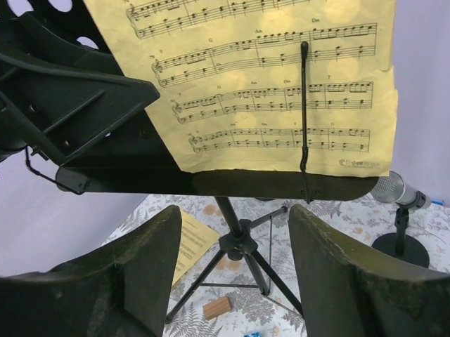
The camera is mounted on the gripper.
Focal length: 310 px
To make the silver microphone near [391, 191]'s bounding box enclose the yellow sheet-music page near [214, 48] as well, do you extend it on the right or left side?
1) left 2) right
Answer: 1)
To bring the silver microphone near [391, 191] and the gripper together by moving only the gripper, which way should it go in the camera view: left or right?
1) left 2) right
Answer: 2)
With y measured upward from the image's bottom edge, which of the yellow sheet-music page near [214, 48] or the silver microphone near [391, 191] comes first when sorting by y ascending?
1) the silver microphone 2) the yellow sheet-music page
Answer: 1)
